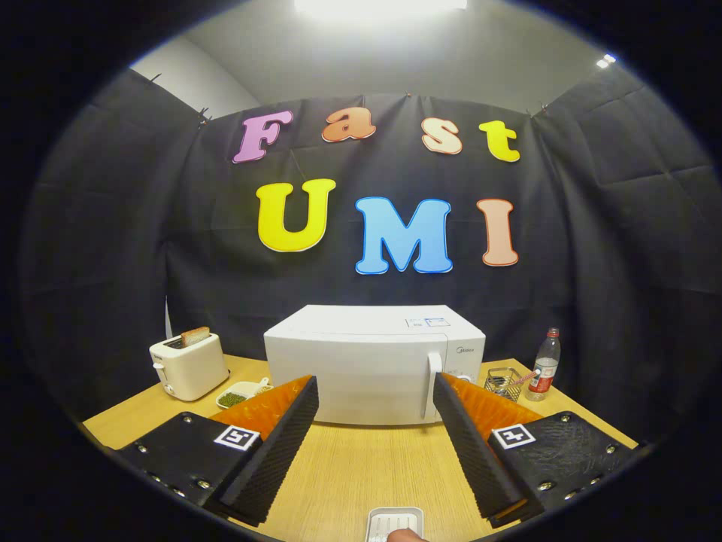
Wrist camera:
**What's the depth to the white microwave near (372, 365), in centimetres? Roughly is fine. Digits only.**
39

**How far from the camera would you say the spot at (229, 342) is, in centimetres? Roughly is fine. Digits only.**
83

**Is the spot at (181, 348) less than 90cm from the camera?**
Yep

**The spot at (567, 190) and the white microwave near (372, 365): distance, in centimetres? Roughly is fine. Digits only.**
100

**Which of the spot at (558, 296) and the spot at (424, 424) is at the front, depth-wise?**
spot at (424, 424)

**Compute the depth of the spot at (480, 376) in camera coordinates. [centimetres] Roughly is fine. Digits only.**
58

